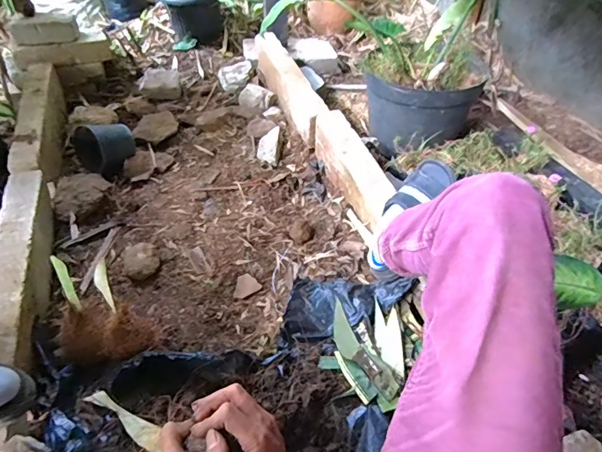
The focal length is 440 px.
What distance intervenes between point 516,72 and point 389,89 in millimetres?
1061

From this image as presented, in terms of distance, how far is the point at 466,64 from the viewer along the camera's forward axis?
1368 millimetres

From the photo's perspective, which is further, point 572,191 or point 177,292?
point 572,191

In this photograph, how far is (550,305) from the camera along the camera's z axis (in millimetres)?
399

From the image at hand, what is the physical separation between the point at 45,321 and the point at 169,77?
3.734 feet

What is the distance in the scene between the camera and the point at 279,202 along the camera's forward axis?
48.64 inches

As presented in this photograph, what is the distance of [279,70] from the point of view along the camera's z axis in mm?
1522

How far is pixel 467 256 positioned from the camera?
413 millimetres

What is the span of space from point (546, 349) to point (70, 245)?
41.55 inches

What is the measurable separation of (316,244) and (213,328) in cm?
32.1

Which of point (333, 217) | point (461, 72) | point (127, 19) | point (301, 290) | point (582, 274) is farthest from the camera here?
point (127, 19)

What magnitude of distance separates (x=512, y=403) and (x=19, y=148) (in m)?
1.279

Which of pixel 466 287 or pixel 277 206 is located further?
pixel 277 206

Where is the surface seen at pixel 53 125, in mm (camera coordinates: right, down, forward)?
(-762, -309, 1346)

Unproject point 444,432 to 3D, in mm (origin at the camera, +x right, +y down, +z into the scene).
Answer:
(131, 188, 399)

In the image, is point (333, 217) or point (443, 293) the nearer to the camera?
point (443, 293)

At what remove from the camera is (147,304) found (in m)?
0.973

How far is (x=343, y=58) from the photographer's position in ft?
6.892

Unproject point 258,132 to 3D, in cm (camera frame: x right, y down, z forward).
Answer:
(-14.6, -31.9, 148.5)

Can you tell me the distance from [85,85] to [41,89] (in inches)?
10.97

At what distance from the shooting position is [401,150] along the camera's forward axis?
52.03 inches

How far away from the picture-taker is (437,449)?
404 millimetres

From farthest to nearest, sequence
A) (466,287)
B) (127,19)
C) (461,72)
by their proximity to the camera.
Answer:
(127,19), (461,72), (466,287)
